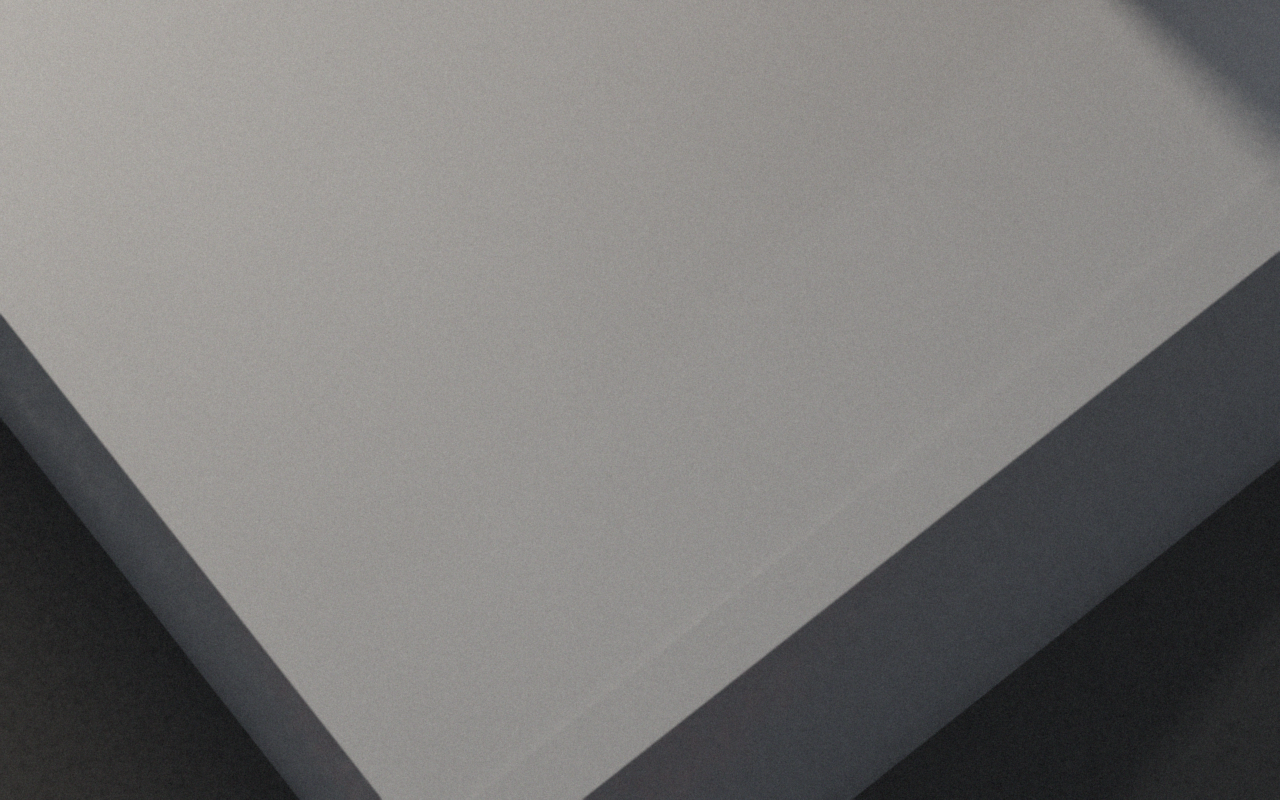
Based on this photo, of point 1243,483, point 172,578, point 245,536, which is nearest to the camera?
point 245,536

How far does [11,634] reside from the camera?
939 mm

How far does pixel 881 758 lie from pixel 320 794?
12.6 cm

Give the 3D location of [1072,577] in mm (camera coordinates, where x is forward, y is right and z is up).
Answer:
(850, 72, -30)

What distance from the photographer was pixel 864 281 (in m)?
0.641

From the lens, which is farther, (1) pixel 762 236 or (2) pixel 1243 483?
(2) pixel 1243 483

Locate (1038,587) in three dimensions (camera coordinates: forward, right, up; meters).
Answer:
(0.821, 0.064, -0.030)

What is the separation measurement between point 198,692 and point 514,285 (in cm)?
31.1

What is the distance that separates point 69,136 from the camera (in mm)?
644

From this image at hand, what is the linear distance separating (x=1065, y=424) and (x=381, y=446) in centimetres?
8.6

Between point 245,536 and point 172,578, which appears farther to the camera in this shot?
point 172,578

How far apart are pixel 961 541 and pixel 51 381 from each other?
12.3 cm

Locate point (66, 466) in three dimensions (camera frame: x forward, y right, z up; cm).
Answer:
(81.3, -9.2, -1.1)

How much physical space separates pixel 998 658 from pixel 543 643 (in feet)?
0.879

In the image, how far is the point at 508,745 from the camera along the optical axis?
2.064ft

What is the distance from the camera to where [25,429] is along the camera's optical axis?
86.8cm

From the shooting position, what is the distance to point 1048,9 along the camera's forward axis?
0.648 metres

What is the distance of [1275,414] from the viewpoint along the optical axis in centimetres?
85.2

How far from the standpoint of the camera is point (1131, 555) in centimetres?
89.7

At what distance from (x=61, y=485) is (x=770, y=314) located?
0.291 meters

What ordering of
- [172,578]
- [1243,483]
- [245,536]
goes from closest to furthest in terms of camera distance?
[245,536]
[172,578]
[1243,483]

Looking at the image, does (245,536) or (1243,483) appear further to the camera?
(1243,483)

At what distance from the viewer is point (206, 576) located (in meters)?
0.635
